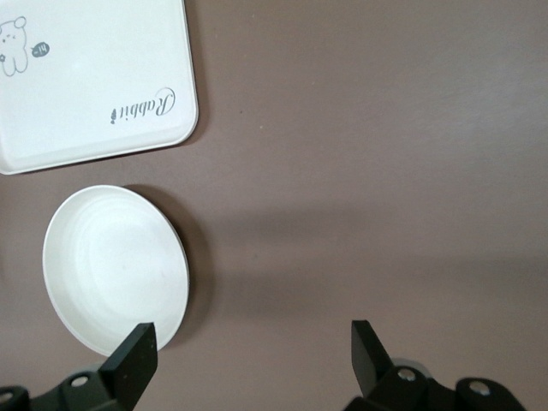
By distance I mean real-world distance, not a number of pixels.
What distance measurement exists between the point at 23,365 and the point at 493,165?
2.039 feet

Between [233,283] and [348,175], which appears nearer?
[348,175]

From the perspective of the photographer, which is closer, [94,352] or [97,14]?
[97,14]

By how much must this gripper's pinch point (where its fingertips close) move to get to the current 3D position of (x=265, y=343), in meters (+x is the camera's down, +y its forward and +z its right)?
(0.085, 0.185, 0.000)

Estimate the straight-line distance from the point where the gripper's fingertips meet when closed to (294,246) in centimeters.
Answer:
16.9

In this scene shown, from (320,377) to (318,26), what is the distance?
1.116 feet

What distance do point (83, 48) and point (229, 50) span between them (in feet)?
0.588

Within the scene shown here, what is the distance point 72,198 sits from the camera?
36.8cm

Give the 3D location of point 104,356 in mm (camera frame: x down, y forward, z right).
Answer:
(191, 419, -219)

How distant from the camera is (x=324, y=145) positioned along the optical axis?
1.017 feet

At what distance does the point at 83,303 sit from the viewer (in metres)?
0.406

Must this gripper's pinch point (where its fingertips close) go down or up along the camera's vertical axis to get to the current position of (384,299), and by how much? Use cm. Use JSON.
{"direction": "down", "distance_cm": 2.7}

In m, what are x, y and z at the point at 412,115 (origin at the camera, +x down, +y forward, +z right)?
(-0.080, 0.286, 0.118)

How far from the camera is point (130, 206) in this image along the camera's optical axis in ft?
1.205

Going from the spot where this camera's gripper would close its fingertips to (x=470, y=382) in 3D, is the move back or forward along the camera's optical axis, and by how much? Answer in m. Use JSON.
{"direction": "back", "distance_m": 0.066}

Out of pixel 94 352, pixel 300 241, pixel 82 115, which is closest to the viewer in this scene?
pixel 300 241

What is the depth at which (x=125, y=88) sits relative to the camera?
0.362 metres

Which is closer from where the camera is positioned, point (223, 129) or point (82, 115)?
point (223, 129)

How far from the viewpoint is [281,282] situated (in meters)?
0.336

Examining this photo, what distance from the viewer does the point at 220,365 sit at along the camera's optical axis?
1.207ft

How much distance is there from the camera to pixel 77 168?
1.301 ft

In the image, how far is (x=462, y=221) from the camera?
0.929ft

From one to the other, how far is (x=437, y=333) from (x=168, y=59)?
376 mm

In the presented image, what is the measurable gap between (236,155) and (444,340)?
10.30 inches

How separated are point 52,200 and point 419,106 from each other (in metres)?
0.433

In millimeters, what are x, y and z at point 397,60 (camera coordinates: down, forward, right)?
(-127, 285, 105)

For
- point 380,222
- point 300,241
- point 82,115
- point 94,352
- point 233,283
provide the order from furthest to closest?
point 94,352 > point 82,115 > point 233,283 > point 300,241 > point 380,222
